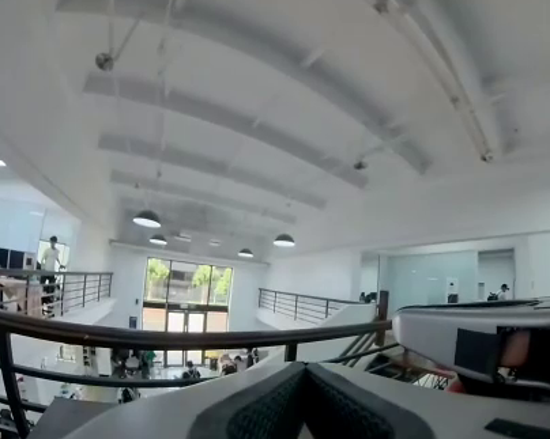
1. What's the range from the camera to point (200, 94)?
2.79 m
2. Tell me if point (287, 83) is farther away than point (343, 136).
no
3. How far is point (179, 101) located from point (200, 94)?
0.36 m
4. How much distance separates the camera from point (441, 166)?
3.02 m
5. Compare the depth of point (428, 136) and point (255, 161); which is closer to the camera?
point (428, 136)
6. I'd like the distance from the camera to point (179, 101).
2.86 m
